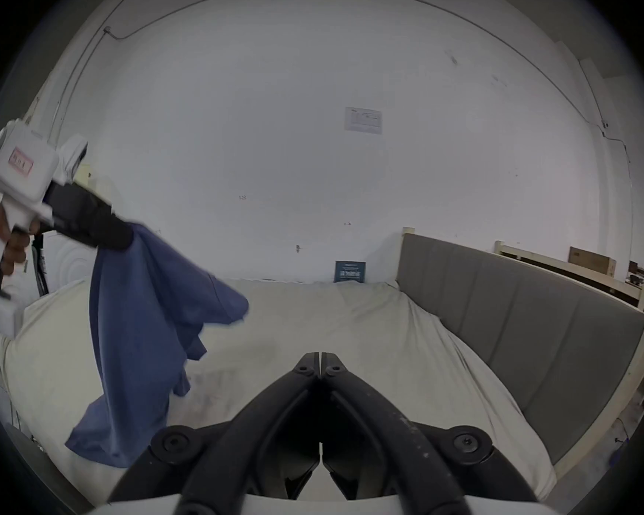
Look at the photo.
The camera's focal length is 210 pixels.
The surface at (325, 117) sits 105.7 cm from the camera.
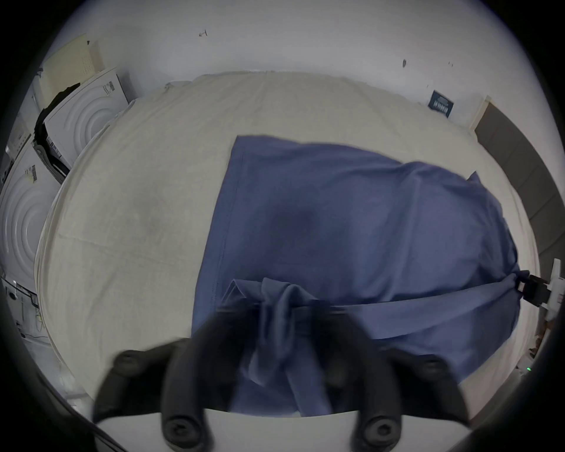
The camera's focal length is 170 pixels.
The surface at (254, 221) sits 15.9 cm from the camera.
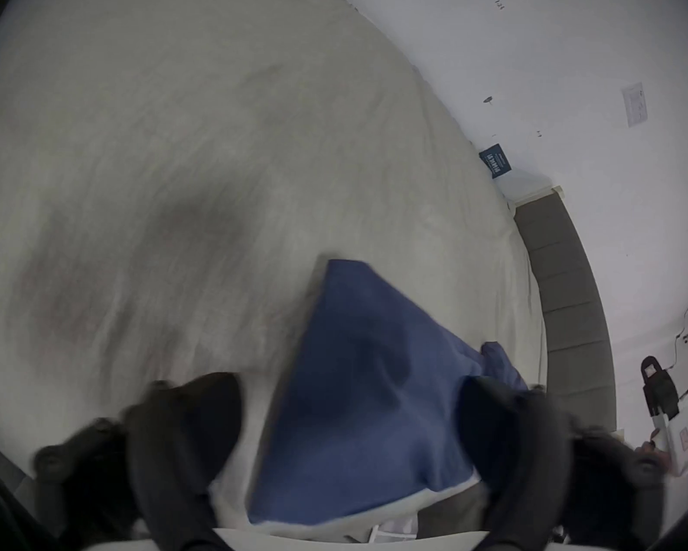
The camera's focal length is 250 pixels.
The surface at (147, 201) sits 9.0 cm from the camera.
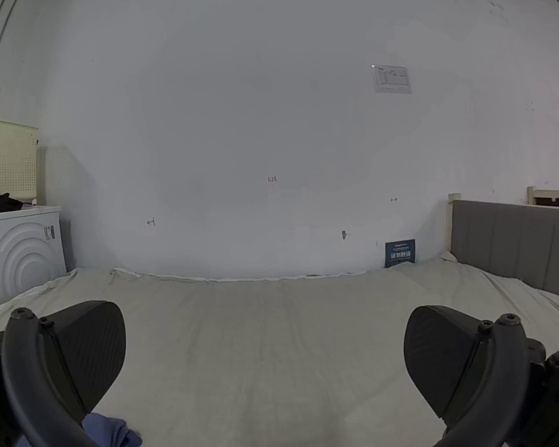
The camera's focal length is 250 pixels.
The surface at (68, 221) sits 121.3 cm from the camera.
